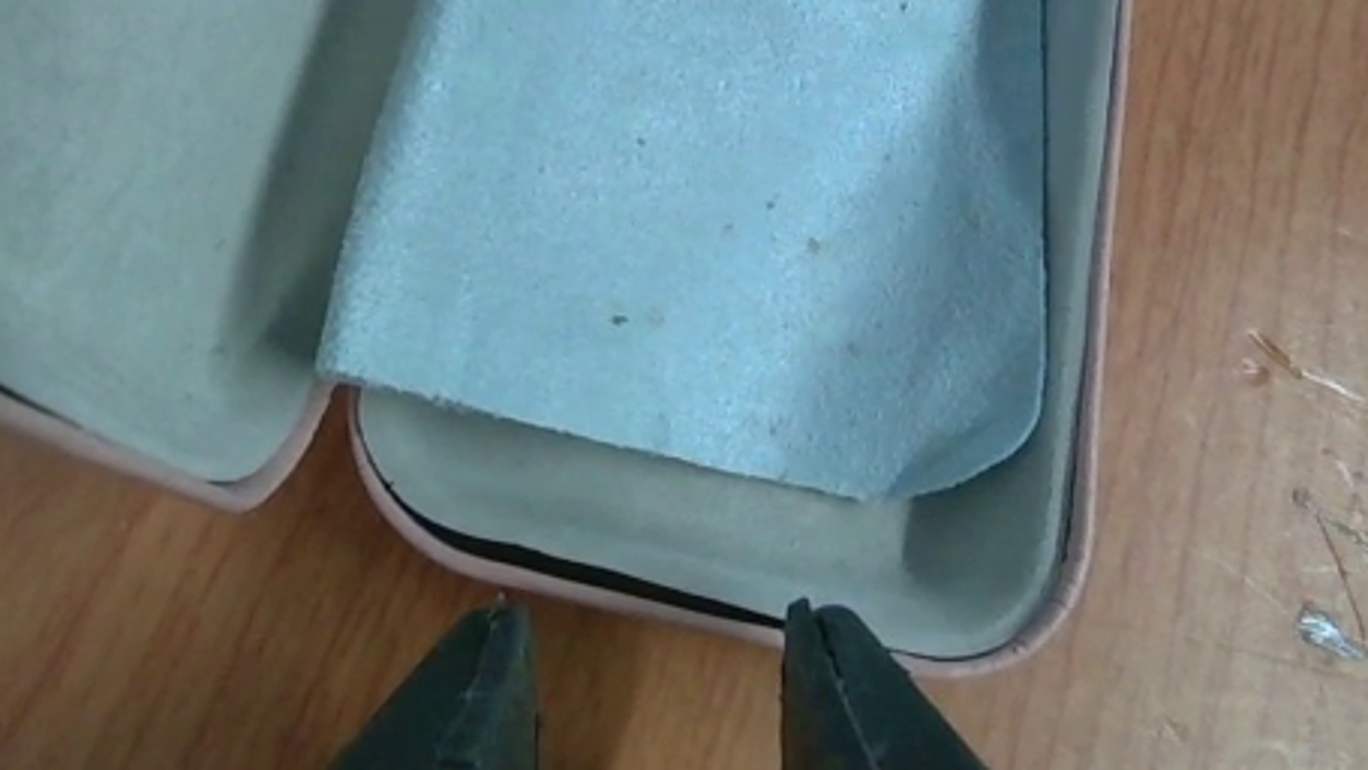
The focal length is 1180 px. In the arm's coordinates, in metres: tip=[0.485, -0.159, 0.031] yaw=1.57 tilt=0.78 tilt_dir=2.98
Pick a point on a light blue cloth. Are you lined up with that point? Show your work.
Light blue cloth: at (702, 190)
Spot straight below the gripper: (629, 680)
Error right in the picture ≈ 0.005 m
Error up in the picture ≈ 0.045 m
Picture right, in the arm's axes = (cos(yaw), sin(yaw)) = (cos(1.57), sin(1.57)) = (0.001, 1.000)
Picture up, in the arm's axes = (-sin(yaw), cos(yaw)) = (-1.000, 0.001)
Move = error right × picture right + error up × picture up = 0.005 × (0.001, 1.000) + 0.045 × (-1.000, 0.001) = (-0.045, 0.005) m
New position = tip + move = (0.485, -0.159) + (-0.045, 0.005) = (0.440, -0.154) m
Distance to move = √((-0.045)² + 0.005²) = 0.045 m
Lined up (within 0.02 m)? 0.045 ≥ 0.02, so no
